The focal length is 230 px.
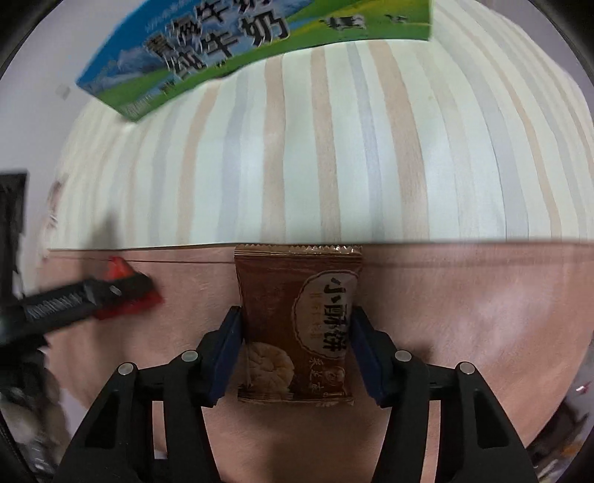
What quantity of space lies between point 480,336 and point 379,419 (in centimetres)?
7.9

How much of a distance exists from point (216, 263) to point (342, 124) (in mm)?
117

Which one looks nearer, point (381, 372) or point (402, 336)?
point (381, 372)

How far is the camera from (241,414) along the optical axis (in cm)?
12.4

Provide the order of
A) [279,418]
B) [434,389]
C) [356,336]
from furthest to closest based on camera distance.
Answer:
[279,418], [356,336], [434,389]

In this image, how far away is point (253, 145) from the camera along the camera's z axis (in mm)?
137

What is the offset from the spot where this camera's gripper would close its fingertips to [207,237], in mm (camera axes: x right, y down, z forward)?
(-57, -43, 12)

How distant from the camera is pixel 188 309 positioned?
0.141 m

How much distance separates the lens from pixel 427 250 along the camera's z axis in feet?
0.354

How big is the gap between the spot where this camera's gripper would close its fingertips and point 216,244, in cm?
6.4

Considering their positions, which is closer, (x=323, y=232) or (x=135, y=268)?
(x=323, y=232)

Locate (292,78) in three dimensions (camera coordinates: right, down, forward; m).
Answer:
(-0.002, -0.125, 0.136)

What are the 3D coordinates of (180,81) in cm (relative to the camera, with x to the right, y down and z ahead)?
(-11.8, -17.1, 16.8)

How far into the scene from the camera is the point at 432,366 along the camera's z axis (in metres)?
0.069

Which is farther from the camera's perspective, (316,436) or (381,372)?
(316,436)

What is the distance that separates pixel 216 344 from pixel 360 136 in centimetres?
13.0

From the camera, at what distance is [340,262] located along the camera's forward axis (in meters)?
0.096

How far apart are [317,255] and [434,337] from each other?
3.24 inches

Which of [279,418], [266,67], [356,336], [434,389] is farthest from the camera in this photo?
[266,67]

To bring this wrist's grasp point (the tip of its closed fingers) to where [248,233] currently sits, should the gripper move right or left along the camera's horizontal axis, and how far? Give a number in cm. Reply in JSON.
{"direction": "left", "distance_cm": 2.8}

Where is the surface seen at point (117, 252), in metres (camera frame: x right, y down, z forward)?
(-0.169, 0.005, 0.171)

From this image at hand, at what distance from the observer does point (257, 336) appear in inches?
4.07

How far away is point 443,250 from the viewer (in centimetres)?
10.6

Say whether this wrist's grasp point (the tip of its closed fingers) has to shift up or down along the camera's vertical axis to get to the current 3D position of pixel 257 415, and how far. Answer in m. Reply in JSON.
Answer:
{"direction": "down", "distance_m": 0.077}

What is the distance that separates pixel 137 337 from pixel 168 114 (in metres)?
0.206

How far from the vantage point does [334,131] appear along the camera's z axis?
0.408 ft

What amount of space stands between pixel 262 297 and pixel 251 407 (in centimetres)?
8.8
